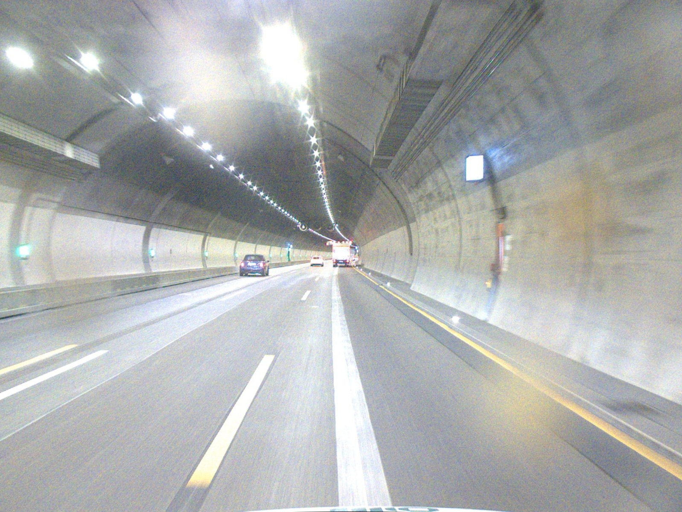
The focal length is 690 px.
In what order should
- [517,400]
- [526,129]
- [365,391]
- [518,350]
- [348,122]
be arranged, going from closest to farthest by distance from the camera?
[517,400]
[365,391]
[518,350]
[526,129]
[348,122]

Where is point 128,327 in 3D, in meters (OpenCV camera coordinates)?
(-4.36, 1.39, 14.21)

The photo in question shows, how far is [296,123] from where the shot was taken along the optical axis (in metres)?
35.3

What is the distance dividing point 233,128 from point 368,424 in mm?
32973

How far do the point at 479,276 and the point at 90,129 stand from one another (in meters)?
16.9

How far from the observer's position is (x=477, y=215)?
1776 cm

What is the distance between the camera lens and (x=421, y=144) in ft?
67.8

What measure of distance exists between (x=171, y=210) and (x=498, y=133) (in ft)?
126

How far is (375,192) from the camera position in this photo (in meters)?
43.0

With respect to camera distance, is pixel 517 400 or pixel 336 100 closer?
pixel 517 400

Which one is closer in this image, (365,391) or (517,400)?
(517,400)

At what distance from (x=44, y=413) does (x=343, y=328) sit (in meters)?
8.39

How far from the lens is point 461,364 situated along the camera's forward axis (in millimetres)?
9649

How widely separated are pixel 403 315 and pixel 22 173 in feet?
51.2

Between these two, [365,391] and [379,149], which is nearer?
[365,391]

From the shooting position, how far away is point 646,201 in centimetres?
840

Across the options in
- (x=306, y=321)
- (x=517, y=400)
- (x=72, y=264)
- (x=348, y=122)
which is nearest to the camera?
(x=517, y=400)

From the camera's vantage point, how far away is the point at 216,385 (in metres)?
8.10

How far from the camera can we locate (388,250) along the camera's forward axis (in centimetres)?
5341

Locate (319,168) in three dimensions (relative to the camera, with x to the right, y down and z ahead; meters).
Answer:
(-1.59, -6.24, 51.53)

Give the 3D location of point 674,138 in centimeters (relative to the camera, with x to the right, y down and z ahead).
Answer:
(367, -123, 753)

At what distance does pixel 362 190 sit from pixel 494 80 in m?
36.0

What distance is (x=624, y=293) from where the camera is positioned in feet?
29.0
